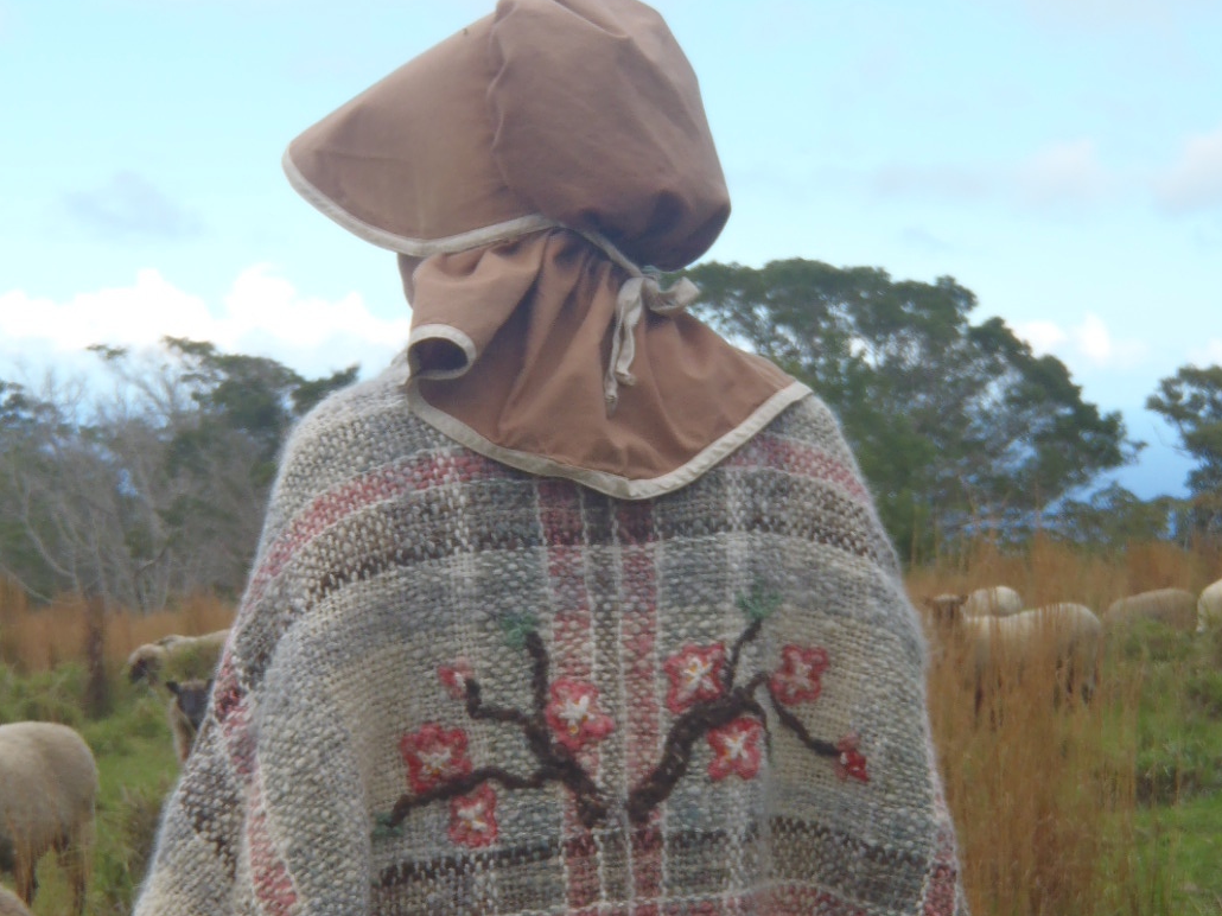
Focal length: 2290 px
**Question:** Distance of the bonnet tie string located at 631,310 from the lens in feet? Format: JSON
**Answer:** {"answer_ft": 5.1}

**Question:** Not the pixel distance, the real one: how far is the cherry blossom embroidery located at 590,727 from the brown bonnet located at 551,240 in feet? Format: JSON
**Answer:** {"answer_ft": 1.1}

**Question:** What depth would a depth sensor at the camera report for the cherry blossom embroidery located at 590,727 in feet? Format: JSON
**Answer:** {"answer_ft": 4.8}

